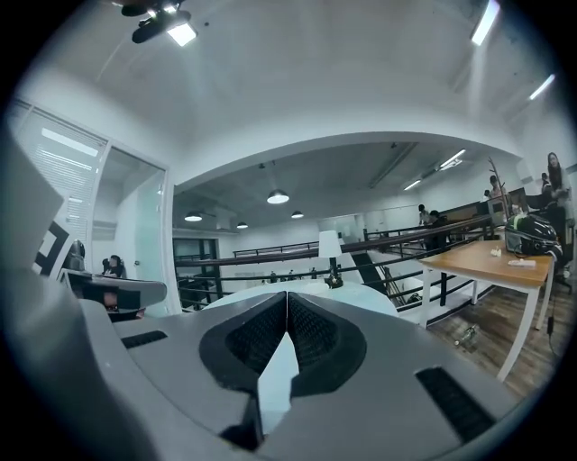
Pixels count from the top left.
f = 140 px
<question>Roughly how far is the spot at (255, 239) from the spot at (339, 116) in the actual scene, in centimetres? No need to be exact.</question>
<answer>Approximately 605 cm.</answer>
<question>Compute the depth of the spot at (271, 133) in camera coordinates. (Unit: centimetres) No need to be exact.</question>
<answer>Depth: 143 cm.</answer>
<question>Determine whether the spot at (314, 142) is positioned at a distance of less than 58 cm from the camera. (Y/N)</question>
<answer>N</answer>
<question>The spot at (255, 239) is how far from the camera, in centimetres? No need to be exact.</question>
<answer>Its depth is about 659 cm.</answer>
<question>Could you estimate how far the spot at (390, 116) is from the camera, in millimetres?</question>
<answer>Depth: 1142 mm.</answer>
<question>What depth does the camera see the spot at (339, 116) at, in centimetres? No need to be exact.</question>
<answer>Depth: 128 cm.</answer>
